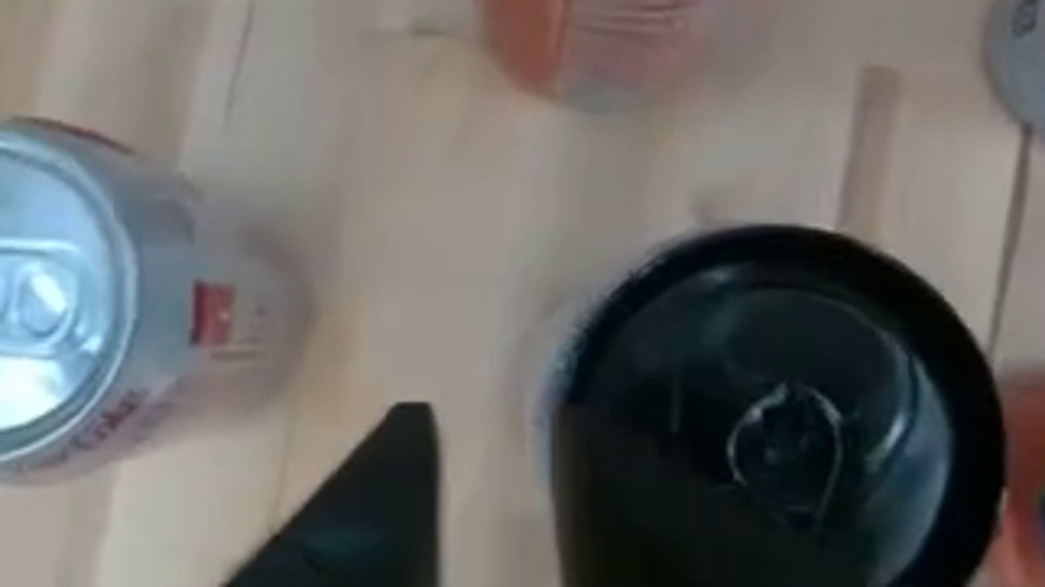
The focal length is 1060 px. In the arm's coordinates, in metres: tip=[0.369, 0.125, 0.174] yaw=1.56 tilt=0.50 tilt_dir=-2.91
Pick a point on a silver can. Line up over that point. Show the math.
Silver can: at (60, 309)
Going straight down, the gripper lands at: (548, 431)
Error right in the image ≈ -0.076 m
Error up in the image ≈ 0.021 m
Image right, in the arm's axes = (cos(yaw), sin(yaw)) = (cos(1.56), sin(1.56)) = (0.011, 1.000)
Image up, in the arm's axes = (-sin(yaw), cos(yaw)) = (-1.000, 0.011)
Move = error right × image right + error up × image up = -0.076 × (0.011, 1.000) + 0.021 × (-1.000, 0.011) = (-0.022, -0.076) m
New position = tip + move = (0.369, 0.125) + (-0.022, -0.076) = (0.347, 0.049) m
Length of the move = √((-0.022)² + (-0.076)²) = 0.079 m
Lined up to begin with (within 0.02 m)? 0.079 ≥ 0.02, so no
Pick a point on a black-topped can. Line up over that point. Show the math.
Black-topped can: at (774, 355)
Going straight down, the gripper lands at: (548, 431)
Error right in the image ≈ 0.029 m
Error up in the image ≈ 0.011 m
Image right, in the arm's axes = (cos(yaw), sin(yaw)) = (cos(1.56), sin(1.56)) = (0.011, 1.000)
Image up, in the arm's axes = (-sin(yaw), cos(yaw)) = (-1.000, 0.011)
Move = error right × image right + error up × image up = 0.029 × (0.011, 1.000) + 0.011 × (-1.000, 0.011) = (-0.011, 0.029) m
New position = tip + move = (0.369, 0.125) + (-0.011, 0.029) = (0.358, 0.154) m
Length of the move = √((-0.011)² + 0.029²) = 0.031 m
Lined up to begin with (within 0.02 m)? 0.031 ≥ 0.02, so no
